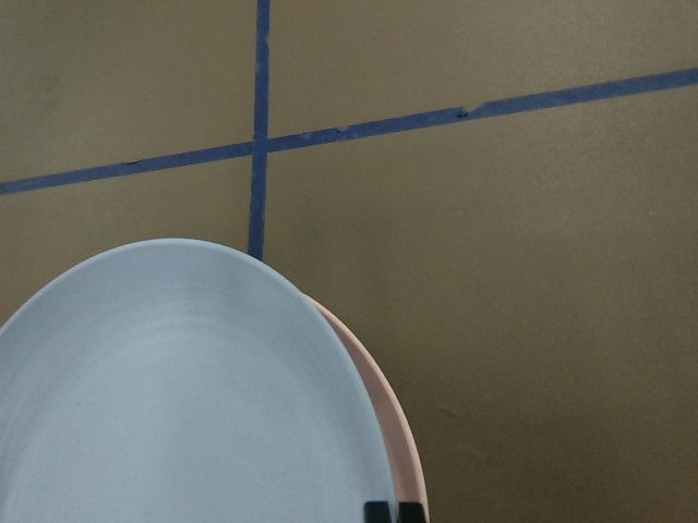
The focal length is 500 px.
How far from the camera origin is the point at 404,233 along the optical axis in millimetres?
281

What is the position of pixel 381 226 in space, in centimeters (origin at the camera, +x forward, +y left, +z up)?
(28.6, -1.7, 1.9)

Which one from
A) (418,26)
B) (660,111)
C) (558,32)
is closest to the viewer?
(660,111)

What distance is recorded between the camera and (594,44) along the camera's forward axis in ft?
0.938

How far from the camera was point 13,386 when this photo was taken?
21.8cm

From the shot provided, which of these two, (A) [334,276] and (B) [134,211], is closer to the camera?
(A) [334,276]

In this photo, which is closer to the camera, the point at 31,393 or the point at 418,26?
the point at 31,393

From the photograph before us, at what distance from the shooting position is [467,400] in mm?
247

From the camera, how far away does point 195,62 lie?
1.177ft

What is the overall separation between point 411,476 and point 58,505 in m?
0.147

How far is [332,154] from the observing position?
30.8cm

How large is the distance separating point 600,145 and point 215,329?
0.217 m

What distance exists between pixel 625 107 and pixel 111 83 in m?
0.345

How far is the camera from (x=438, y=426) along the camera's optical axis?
247 mm

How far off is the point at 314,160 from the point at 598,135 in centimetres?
16.0

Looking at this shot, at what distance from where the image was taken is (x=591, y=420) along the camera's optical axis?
232mm

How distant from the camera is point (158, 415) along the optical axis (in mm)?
209

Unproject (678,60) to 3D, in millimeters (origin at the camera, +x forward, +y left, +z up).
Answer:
(271, -177, 108)

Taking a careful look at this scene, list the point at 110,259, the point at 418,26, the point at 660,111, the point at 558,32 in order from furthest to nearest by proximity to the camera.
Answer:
the point at 418,26
the point at 558,32
the point at 660,111
the point at 110,259

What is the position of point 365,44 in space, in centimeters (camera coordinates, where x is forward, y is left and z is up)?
(32.6, -1.0, 14.0)

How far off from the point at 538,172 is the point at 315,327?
15.7cm

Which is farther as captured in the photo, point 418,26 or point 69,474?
point 418,26

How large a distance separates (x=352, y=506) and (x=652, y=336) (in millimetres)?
160
